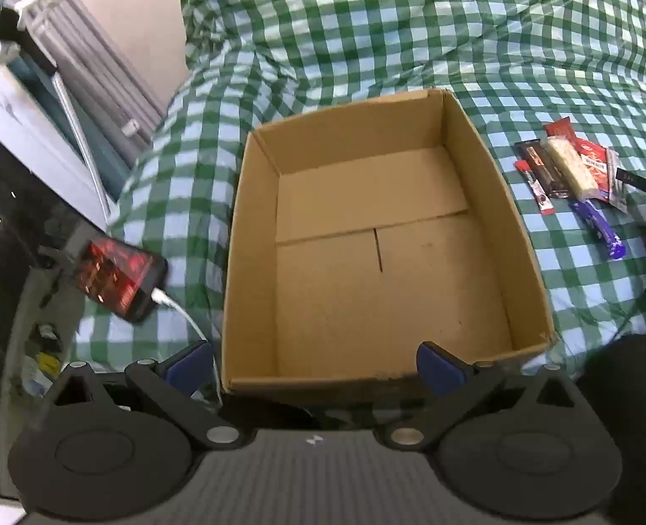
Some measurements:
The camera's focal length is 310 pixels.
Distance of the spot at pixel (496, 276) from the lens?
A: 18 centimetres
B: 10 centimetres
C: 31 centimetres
C

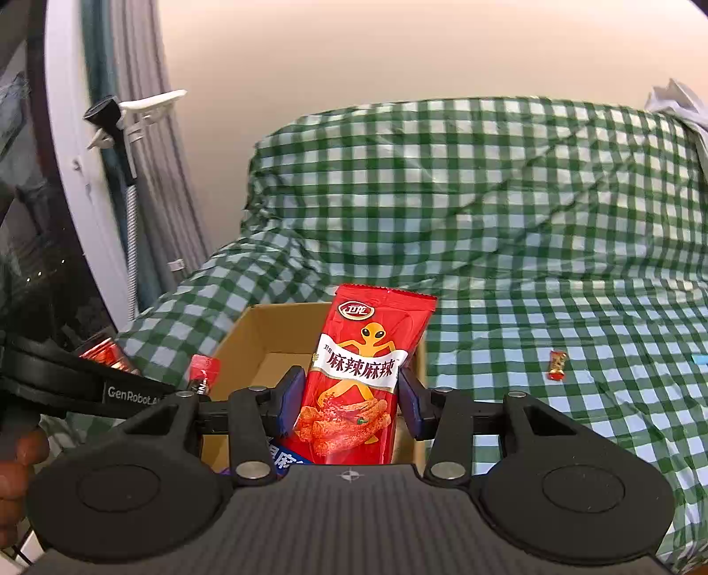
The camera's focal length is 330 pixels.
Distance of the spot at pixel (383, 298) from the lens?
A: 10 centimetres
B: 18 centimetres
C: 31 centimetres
B

